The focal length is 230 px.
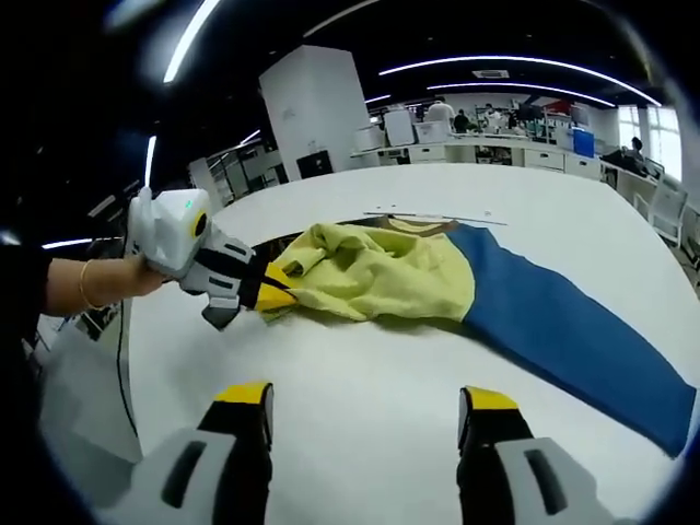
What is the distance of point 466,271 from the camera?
23.3 centimetres

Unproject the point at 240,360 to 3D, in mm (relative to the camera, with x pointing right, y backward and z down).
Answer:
(-131, -213, 87)

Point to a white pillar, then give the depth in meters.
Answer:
[318, 105], 2.178 meters

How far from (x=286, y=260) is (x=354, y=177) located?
79.0 centimetres

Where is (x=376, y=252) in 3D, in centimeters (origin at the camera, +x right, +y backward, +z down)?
(1.6, -24.8, -3.0)

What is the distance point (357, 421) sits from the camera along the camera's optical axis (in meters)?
0.142

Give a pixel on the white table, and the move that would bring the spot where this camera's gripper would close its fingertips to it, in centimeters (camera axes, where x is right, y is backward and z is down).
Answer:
(361, 395), offset (-1.1, -3.2, 3.2)

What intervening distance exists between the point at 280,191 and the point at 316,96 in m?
1.963

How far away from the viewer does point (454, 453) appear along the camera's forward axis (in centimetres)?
10.6

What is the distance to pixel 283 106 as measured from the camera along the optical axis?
229.5 centimetres

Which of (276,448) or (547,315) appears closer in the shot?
(276,448)

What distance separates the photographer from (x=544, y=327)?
0.510ft

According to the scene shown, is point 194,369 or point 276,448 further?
point 194,369

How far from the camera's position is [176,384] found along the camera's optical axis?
7.56 inches

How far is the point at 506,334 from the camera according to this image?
16.4 centimetres

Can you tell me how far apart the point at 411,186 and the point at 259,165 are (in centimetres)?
587.2

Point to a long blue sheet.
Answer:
(570,328)

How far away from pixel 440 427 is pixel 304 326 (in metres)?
0.167

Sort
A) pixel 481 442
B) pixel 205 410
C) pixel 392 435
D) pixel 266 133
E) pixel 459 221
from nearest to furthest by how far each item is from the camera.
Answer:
pixel 481 442
pixel 392 435
pixel 205 410
pixel 459 221
pixel 266 133

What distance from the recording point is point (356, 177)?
93.1 cm
